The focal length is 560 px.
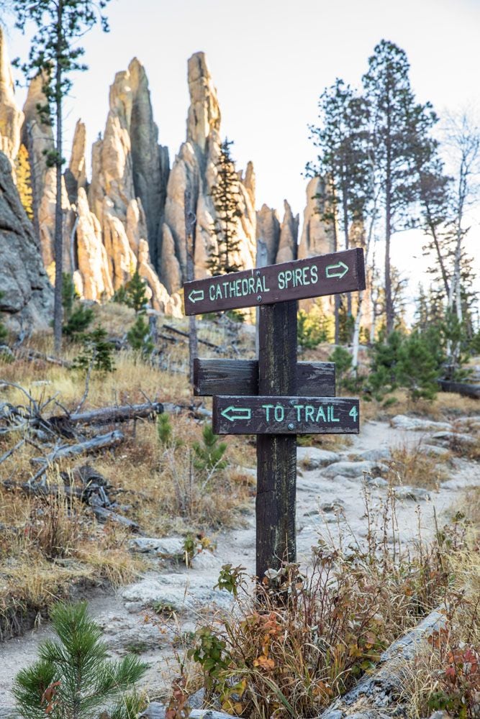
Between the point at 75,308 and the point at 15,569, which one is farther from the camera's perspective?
the point at 75,308

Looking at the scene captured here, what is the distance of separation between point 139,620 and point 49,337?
11640 millimetres

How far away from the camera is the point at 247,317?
4969cm

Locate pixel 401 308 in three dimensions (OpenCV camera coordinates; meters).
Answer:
(14.94, -4.75, 52.00)

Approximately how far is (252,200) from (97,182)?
770 inches

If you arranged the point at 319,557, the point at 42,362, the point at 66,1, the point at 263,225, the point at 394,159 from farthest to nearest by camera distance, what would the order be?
the point at 263,225 > the point at 394,159 > the point at 66,1 > the point at 42,362 > the point at 319,557

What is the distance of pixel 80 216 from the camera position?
49.7 meters

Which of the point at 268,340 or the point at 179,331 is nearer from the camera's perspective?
the point at 268,340

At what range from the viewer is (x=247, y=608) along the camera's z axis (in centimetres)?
300

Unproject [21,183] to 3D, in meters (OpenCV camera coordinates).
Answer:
(-16.53, -13.30, 42.59)

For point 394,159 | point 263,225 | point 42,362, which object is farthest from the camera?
point 263,225

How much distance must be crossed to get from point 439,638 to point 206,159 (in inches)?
2549

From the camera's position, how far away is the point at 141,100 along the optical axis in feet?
203

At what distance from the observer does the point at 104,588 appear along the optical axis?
4121 mm

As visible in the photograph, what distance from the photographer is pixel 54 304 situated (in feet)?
49.5

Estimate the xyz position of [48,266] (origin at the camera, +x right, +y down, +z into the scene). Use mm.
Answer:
(-15802, -7693, 46531)

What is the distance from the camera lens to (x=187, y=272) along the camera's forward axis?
1281cm

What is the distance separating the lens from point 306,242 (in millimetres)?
63500

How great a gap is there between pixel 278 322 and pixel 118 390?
6.36 m

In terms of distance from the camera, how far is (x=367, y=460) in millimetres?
9164

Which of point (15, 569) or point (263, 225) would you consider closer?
point (15, 569)

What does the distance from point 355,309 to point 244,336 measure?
29.3m

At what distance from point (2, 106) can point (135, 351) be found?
44.9 m
